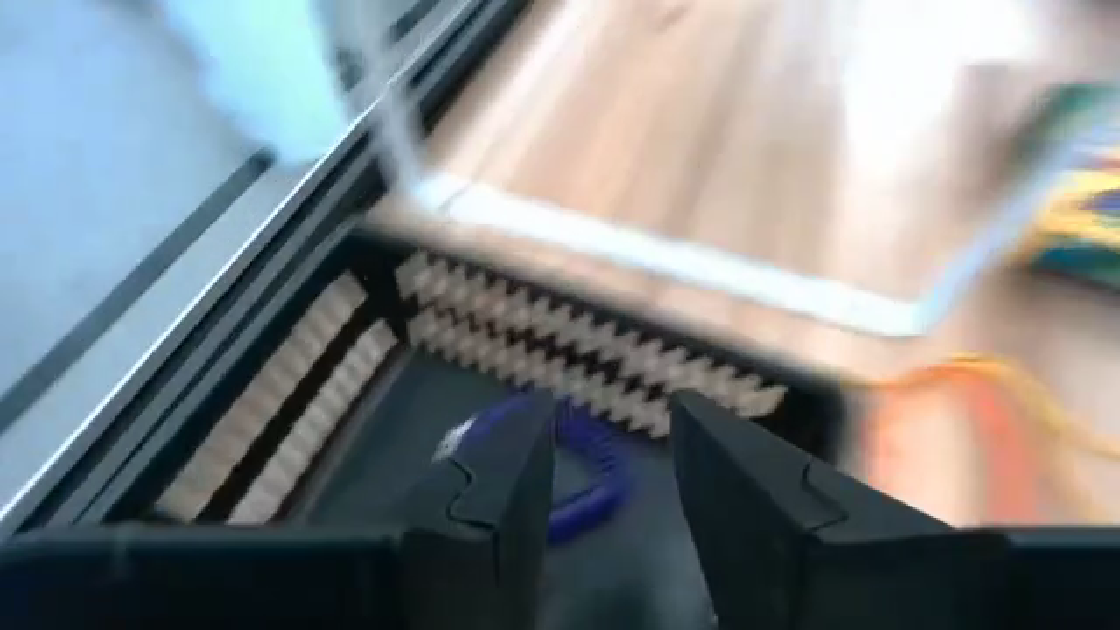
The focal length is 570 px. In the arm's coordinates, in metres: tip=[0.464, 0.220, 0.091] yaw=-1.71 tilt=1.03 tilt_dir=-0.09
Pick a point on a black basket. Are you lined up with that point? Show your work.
Black basket: at (317, 375)
Going straight down, the gripper lands at: (617, 550)
Gap right in the image ≈ -0.092 m
Gap up in the image ≈ 0.044 m
Image right, in the arm's axes = (cos(yaw), sin(yaw)) = (cos(-1.71), sin(-1.71)) = (-0.139, -0.990)
Image up, in the arm's axes = (-sin(yaw), cos(yaw)) = (0.990, -0.139)
Move = gap right × image right + gap up × image up = -0.092 × (-0.139, -0.990) + 0.044 × (0.990, -0.139) = (0.056, 0.085) m
Goal = tip + move = (0.464, 0.220) + (0.056, 0.085) = (0.520, 0.305) m
Length of the move = √(0.056² + 0.085²) = 0.102 m
Lined up (within 0.02 m)? 0.102 ≥ 0.02, so no
